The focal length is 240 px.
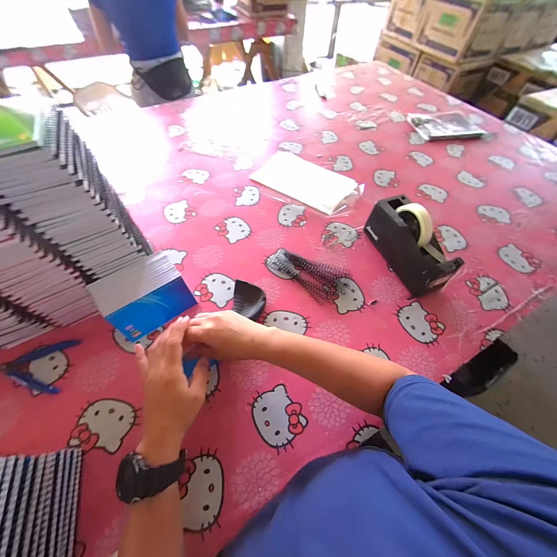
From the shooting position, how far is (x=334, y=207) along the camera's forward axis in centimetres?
63.3

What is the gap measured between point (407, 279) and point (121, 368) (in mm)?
564

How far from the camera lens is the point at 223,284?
0.500 meters

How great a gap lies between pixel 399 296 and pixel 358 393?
0.806 ft

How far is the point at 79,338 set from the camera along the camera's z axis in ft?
1.418

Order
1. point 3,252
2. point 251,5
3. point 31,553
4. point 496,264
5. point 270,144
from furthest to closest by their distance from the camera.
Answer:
point 251,5, point 270,144, point 496,264, point 3,252, point 31,553

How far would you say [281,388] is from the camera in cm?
39.8

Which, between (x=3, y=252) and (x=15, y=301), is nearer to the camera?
(x=3, y=252)

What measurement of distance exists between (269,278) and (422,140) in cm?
75.3

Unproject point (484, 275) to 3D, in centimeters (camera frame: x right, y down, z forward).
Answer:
(45.6, -0.7, 52.5)

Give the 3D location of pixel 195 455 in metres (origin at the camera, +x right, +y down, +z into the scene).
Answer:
(-0.122, 0.259, 0.347)

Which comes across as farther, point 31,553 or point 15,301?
point 15,301

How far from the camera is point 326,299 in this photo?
0.480 m

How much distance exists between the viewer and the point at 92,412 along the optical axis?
374 millimetres

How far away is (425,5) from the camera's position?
5.239 ft

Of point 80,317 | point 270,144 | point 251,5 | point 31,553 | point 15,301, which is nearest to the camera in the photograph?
point 31,553

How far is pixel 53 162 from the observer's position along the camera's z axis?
0.279 metres

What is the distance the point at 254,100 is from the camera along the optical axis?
0.962 metres

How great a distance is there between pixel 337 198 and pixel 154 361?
1.855 feet

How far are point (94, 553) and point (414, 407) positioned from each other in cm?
43.3

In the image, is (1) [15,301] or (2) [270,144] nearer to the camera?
(1) [15,301]

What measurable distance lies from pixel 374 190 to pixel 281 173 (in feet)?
0.866

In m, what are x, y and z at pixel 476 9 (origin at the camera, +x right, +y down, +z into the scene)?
(1.159, -1.579, 1.393)
